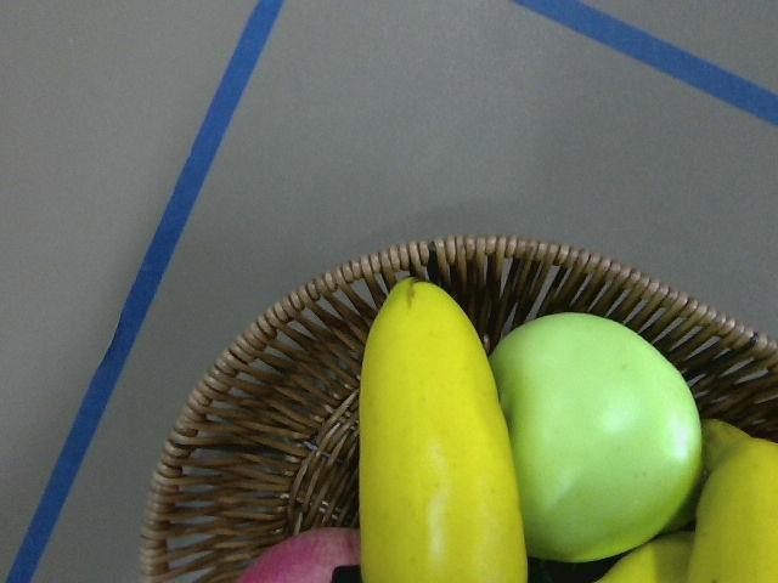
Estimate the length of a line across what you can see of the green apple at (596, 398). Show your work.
Actual span: about 6.5 cm
Opposite edges: (580, 314), (626, 550)
Apparent span = sqrt((626 - 580)^2 + (550 - 314)^2) = 240 px
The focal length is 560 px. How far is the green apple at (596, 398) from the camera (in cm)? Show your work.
Depth = focal length * actual span / apparent span = 560 * 6.5 / 240 = 15.2 cm
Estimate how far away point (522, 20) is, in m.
0.217
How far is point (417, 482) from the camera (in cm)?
12.7
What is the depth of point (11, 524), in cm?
24.5
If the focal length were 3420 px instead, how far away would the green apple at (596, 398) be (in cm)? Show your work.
Depth = focal length * actual span / apparent span = 3420 * 6.5 / 240 = 92.6 cm
